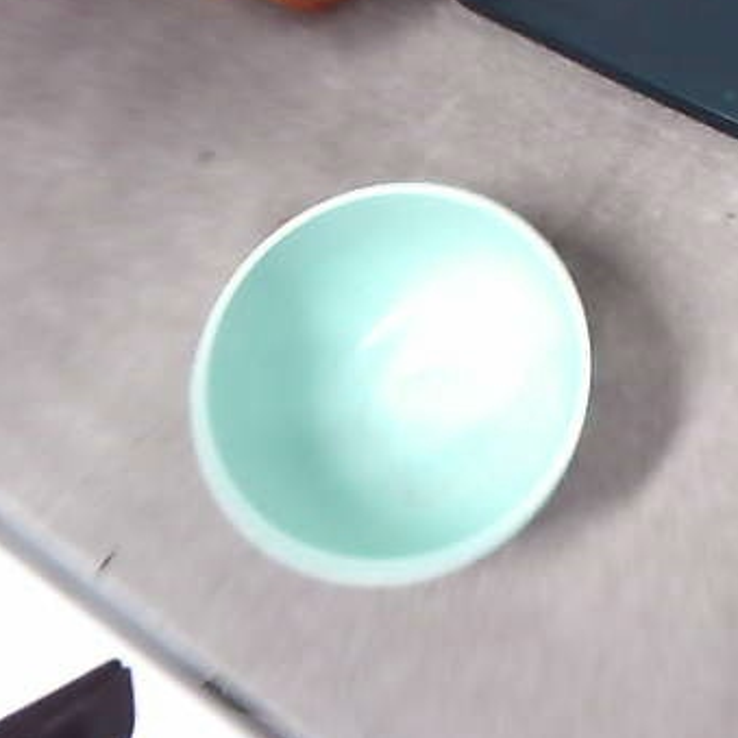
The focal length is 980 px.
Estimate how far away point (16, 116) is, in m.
0.399
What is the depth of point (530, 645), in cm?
31.4
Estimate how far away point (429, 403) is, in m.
0.330
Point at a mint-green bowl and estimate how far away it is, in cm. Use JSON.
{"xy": [392, 373], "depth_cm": 33.3}
